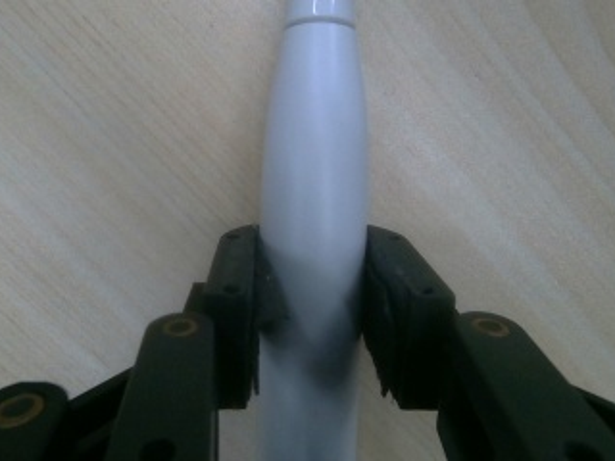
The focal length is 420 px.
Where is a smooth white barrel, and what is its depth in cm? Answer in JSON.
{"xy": [316, 193], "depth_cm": 8.2}
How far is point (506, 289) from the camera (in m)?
0.120
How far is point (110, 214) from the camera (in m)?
0.118
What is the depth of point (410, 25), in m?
0.109
